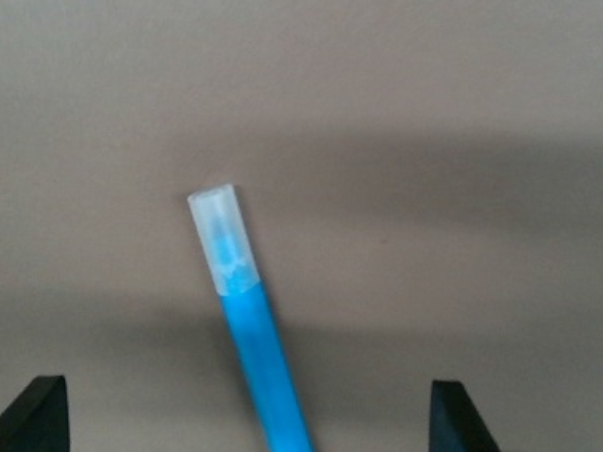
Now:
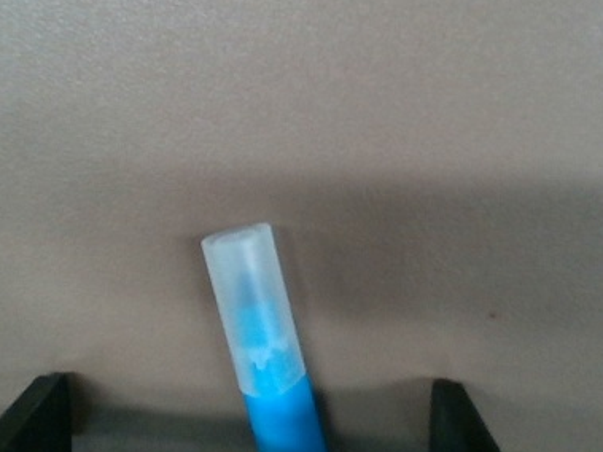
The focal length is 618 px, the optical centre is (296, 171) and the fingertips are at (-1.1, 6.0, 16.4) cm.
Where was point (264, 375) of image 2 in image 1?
[231, 281]
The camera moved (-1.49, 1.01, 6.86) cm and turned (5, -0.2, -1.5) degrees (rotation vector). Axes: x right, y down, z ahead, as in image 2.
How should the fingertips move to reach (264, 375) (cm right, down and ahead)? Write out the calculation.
Match in image 1: (231, 281)
Lens distortion: small
Without the rotation = (231, 281) rotated by (-5, 0.2, 1.5) degrees = (228, 336)
Parallax in y = 336 - 375 = -39 px
Pixels from centre = 336 - 171 = 165 px
Depth = (focal length × move down - pixels from centre × move ahead) / parallax = (618 × 1.01 - 165 × 6.86) / (-39) = (624.18 - 1131.9) / (-39) = -507.72 / (-39) = 13.0 cm
Right of the camera = (x - centre x) × depth / focal length = (264 - 296) × 13.0 / 618 = -0.7 cm
Down from the camera = (y - centre y) × depth / focal length = (375 - 171) × 13.0 / 618 = 4.3 cm
From the fingertips = (right, down, depth) - fingertips = (-0.7, 4.3, 13.0) - (-1.1, 6.0, 16.4) = (0.4, -1.7, -3.4) cm
Between the fingers? no
